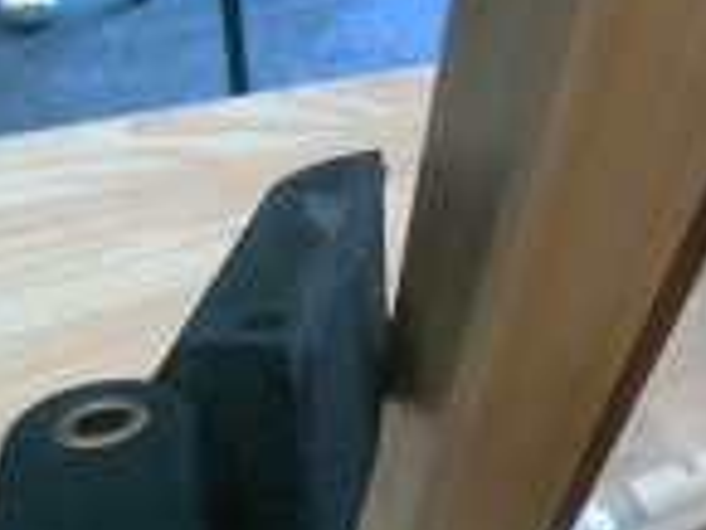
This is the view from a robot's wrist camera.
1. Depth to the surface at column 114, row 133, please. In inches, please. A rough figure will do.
It's about 15 in away.
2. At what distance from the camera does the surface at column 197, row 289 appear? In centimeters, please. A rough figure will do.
The surface at column 197, row 289 sits about 33 cm away.
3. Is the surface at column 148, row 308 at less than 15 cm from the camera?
no
